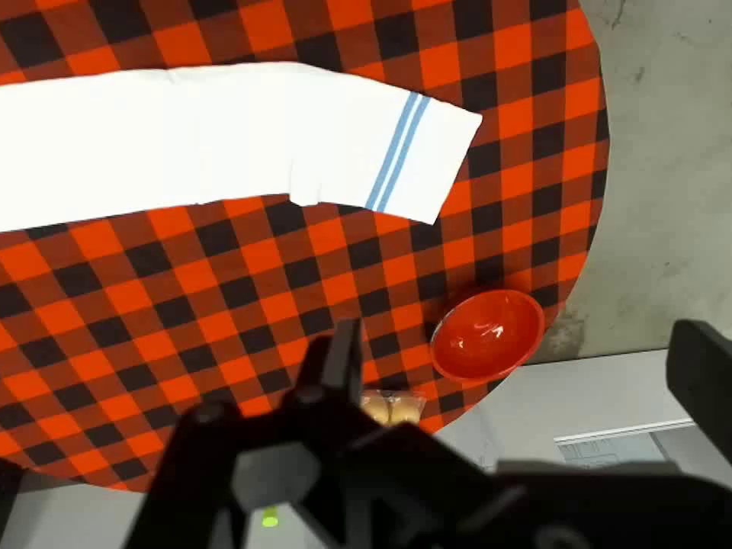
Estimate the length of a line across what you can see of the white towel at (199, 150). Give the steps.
Actual span ≈ 13.7 cm
Opposite edges: (196, 68), (201, 203)
Span in the image = √((201 − 196)² + (203 − 68)²) = 135 px
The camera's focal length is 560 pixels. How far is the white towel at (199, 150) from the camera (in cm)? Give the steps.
Depth = focal length × actual span ÷ span in the image = 560 × 13.7 ÷ 135 = 56.8 cm
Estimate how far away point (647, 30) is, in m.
1.428
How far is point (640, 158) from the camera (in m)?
1.657
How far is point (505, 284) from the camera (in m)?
0.782
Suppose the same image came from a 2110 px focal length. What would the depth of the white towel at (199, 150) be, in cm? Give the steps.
Depth = focal length × actual span ÷ span in the image = 2110 × 13.7 ÷ 135 = 214.1 cm
